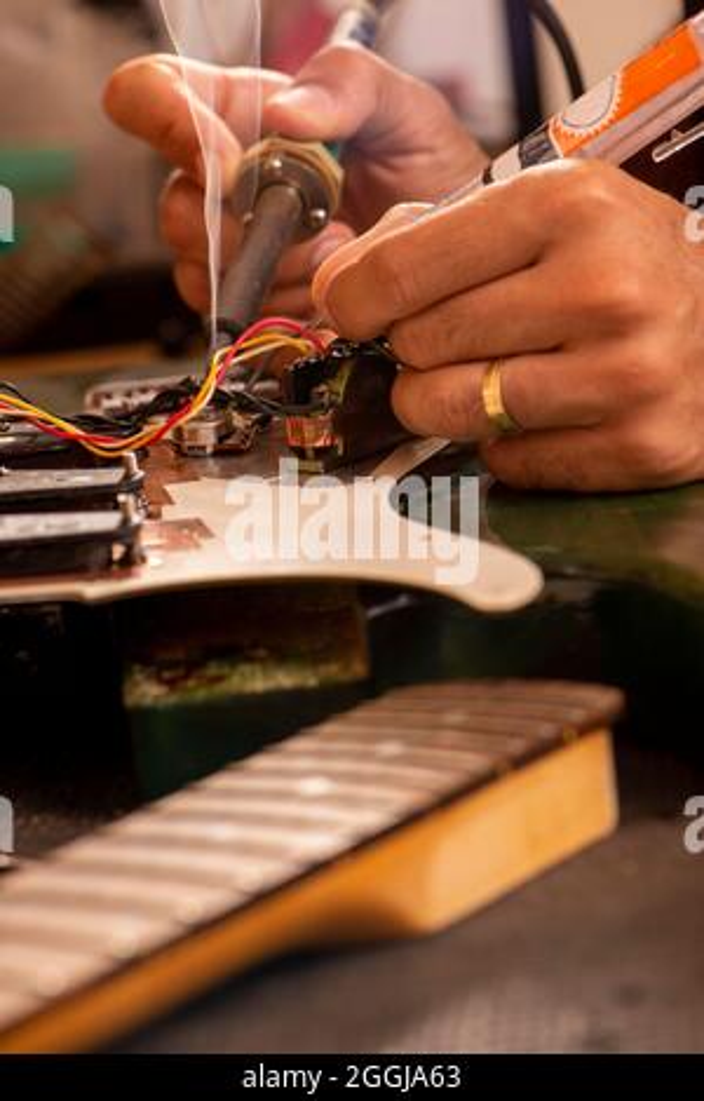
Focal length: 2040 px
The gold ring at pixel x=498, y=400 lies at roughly 53 cm from the camera.
